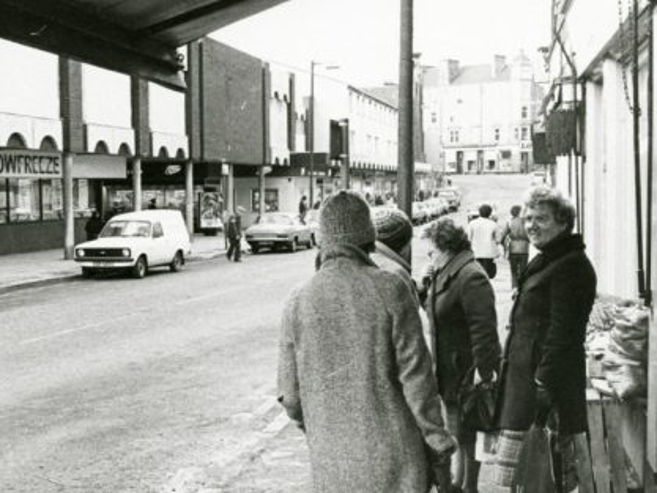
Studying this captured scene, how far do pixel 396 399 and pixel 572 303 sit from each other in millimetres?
1465

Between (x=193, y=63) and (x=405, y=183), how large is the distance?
30727 millimetres

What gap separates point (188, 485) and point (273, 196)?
52054 millimetres

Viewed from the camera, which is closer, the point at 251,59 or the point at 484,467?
the point at 484,467

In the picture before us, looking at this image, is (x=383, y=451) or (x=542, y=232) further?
(x=542, y=232)

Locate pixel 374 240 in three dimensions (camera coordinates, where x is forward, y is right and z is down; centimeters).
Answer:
(420, 18, -2)

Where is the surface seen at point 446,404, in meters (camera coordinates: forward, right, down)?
(6.01, 0.66, 0.88)

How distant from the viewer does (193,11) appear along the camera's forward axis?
551 centimetres

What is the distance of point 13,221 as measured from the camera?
34636 millimetres

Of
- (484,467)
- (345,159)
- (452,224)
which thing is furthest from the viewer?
(345,159)

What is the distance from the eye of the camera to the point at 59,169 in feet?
120

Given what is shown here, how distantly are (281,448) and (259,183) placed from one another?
4541cm

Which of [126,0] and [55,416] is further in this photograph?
[55,416]

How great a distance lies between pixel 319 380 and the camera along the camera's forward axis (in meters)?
4.02

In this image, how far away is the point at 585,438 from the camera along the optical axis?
5391mm

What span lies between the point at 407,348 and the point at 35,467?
4487mm

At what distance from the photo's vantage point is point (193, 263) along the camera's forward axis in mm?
31994

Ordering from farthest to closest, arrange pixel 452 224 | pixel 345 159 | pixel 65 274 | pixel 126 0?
pixel 65 274 > pixel 345 159 > pixel 452 224 > pixel 126 0

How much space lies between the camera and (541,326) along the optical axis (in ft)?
17.0

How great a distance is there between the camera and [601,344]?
24.9 feet

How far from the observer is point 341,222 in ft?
13.5

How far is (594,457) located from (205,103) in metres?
39.0

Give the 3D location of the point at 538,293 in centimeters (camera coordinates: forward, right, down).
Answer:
(520, 101, 23)
